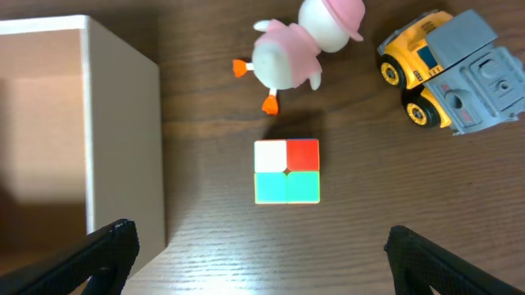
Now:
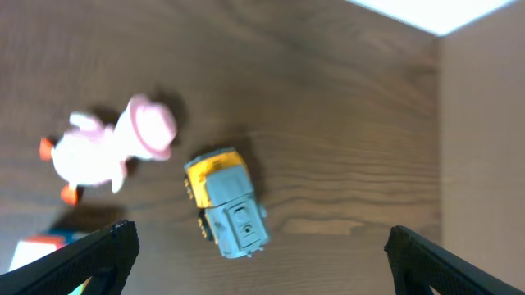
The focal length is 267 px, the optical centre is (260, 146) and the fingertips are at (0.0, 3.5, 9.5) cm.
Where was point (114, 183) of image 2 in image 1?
[311, 80]
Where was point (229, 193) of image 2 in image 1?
[465, 46]
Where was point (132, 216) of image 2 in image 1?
[331, 119]
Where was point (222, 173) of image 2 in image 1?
[446, 24]
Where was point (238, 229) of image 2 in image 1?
[489, 87]
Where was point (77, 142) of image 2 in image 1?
[269, 44]
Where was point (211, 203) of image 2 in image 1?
[438, 68]
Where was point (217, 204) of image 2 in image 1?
[451, 64]
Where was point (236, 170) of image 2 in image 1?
[465, 17]
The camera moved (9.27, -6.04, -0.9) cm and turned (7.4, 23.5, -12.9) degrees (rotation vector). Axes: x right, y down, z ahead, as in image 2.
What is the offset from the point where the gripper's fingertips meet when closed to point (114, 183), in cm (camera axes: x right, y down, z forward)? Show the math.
Match in image 1: (311, 80)
Lens distortion: small
Without the rotation = (311, 80) rotated by (-7.4, -23.5, 12.9) degrees = (210, 116)
Disparity in x = 210 - 114 = 96 px
Pixels from centre = 210 - 260 = -50 px
Depth = (focal length · move right - pixels from centre · move ahead) / disparity = (267 · 9.27 - (-50) · (-0.9)) / 96 = (2475.09 - 45) / 96 = 2430.09 / 96 = 25.3 cm
Right of the camera = (x - centre x) · depth / focal length = (114 - 260) · 25.3 / 267 = -13.8 cm
Down from the camera = (y - centre y) · depth / focal length = (183 - 146) · 25.3 / 267 = 3.5 cm
From the fingertips = (right, down, depth) - fingertips = (-13.8, 3.5, 25.3) - (0.0, 3.5, 9.5) = (-13.8, 0.0, 15.8) cm
If I closed now, would that point be between the fingertips? no
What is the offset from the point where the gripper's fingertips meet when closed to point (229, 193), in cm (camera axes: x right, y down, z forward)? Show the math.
Match in image 1: (465, 46)
Lens distortion: small
Without the rotation = (465, 46) rotated by (-7.4, -23.5, 12.9) degrees = (334, 125)
Disparity in x = 334 - 229 = 105 px
Pixels from centre = 334 - 260 = 74 px
Depth = (focal length · move right - pixels from centre · move ahead) / disparity = (267 · 9.27 - 74 · (-0.9)) / 105 = (2475.09 - (-66.6)) / 105 = 2541.69 / 105 = 24.2 cm
Right of the camera = (x - centre x) · depth / focal length = (229 - 260) · 24.2 / 267 = -2.8 cm
Down from the camera = (y - centre y) · depth / focal length = (193 - 146) · 24.2 / 267 = 4.3 cm
From the fingertips = (right, down, depth) - fingertips = (-2.8, 4.3, 24.2) - (0.0, 3.5, 9.5) = (-2.8, 0.8, 14.7) cm
If I closed now, would that point be between the fingertips? no
